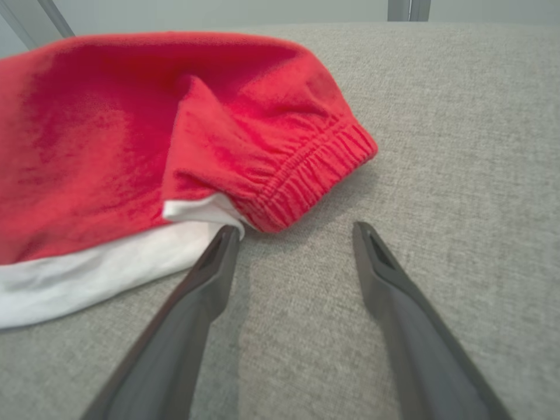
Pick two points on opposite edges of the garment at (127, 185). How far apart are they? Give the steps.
True size: about 8.5 cm
Edges: (81, 37), (156, 277)
Size in the image = sqrt((156 - 81)^2 + (277 - 37)^2) = 251 px
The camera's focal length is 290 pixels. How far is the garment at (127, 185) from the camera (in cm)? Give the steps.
Depth = focal length * true size / size in the image = 290 * 8.5 / 251 = 9.8 cm
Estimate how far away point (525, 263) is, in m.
0.088
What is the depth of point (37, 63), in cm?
8.7
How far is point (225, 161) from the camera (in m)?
0.095
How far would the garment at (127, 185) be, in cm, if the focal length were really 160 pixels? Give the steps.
Depth = focal length * true size / size in the image = 160 * 8.5 / 251 = 5.4 cm
